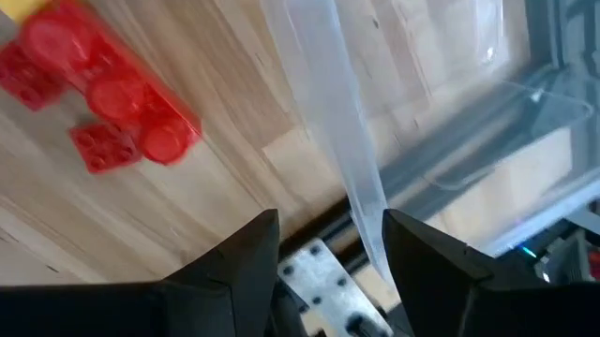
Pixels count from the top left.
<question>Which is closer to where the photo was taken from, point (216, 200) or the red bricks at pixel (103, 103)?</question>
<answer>red bricks at pixel (103, 103)</answer>
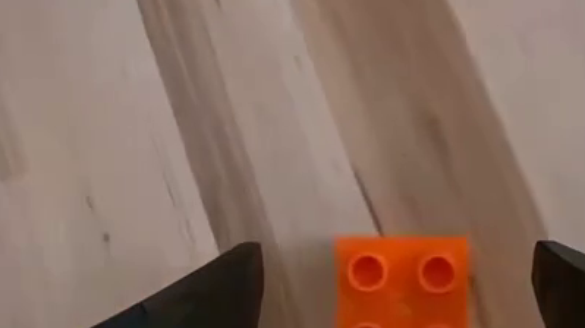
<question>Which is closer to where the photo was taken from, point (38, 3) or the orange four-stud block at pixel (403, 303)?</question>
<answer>orange four-stud block at pixel (403, 303)</answer>
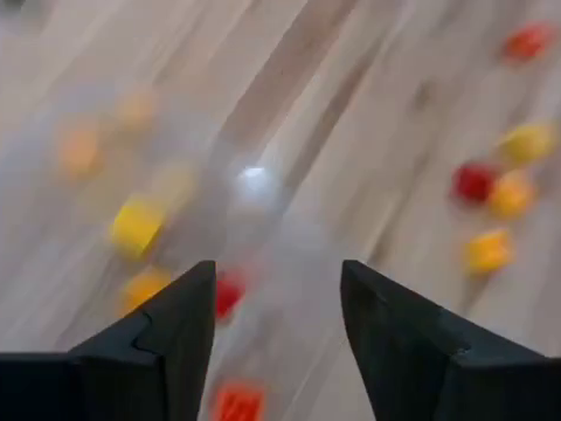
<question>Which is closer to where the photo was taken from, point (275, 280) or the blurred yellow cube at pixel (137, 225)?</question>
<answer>blurred yellow cube at pixel (137, 225)</answer>
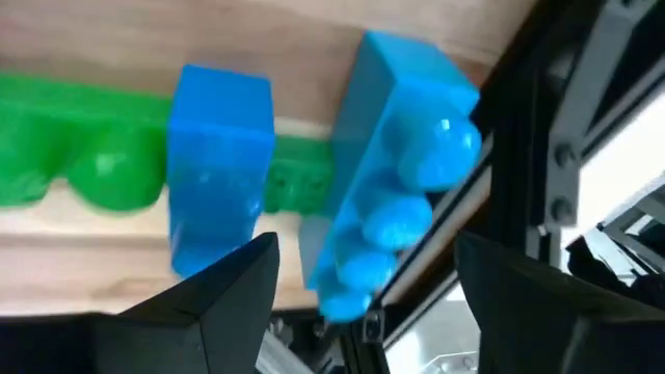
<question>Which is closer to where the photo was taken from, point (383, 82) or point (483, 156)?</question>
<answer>point (383, 82)</answer>
